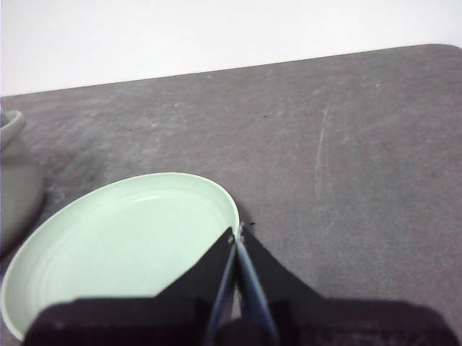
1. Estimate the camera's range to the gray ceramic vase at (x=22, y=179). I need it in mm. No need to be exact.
330 millimeters
